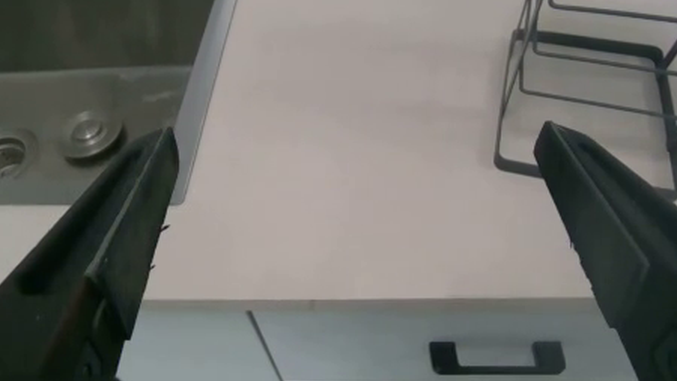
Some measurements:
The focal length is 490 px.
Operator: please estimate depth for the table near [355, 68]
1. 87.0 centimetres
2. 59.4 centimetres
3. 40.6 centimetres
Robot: 3
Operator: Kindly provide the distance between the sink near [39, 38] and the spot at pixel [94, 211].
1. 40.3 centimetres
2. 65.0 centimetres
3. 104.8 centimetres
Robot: 2
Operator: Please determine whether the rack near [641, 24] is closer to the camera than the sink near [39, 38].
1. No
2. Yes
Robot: 2
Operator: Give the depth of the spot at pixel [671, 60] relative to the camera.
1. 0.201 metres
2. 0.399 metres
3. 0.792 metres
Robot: 2
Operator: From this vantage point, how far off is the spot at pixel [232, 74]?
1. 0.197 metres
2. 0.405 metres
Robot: 2
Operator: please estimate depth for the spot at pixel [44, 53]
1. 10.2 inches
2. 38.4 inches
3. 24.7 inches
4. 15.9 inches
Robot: 3
